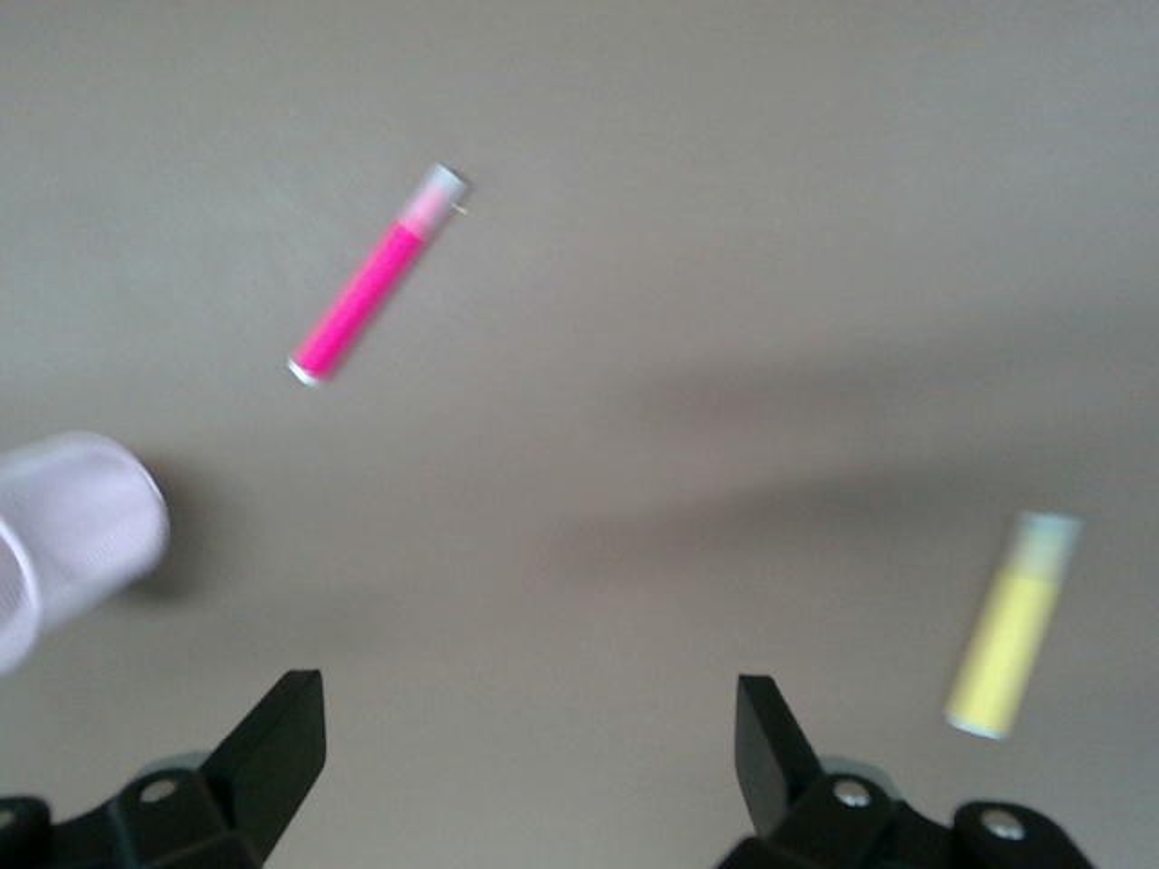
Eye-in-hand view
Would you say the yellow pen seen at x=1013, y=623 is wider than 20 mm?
yes
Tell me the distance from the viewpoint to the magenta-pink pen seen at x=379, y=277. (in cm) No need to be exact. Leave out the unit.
36
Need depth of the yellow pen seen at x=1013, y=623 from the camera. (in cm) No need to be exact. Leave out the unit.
39
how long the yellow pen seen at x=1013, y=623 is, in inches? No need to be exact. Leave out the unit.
5
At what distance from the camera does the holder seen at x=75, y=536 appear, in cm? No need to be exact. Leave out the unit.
33
